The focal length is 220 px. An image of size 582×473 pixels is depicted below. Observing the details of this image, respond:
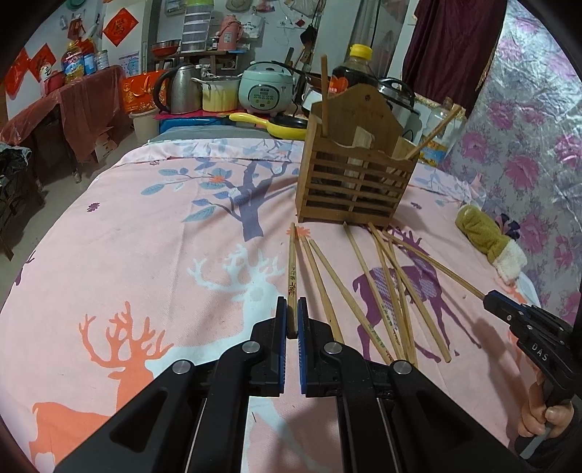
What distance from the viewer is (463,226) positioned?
14.24 inches

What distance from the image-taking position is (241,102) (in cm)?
73.9

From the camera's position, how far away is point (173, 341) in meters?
0.15

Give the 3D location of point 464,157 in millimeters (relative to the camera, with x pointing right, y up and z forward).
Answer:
(601, 316, 562)

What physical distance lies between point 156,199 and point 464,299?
467 millimetres

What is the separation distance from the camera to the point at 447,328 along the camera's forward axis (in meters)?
0.21

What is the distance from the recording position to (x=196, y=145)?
42.8cm

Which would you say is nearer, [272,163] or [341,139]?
[341,139]

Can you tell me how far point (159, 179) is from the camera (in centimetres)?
32.7

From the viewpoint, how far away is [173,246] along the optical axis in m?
0.23

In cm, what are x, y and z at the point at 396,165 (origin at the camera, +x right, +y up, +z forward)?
(13.5, 10.6, 25.3)

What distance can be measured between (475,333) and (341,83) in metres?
0.39

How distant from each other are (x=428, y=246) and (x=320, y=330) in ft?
0.96

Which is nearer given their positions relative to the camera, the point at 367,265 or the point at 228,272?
the point at 228,272

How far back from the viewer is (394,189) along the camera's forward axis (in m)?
0.28

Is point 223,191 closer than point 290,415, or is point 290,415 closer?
point 290,415

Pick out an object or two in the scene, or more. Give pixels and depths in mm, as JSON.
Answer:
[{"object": "kettle", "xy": [178, 92], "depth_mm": 652}, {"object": "slatted wooden utensil holder", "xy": [354, 181], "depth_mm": 268}]

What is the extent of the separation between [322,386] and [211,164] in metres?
0.42
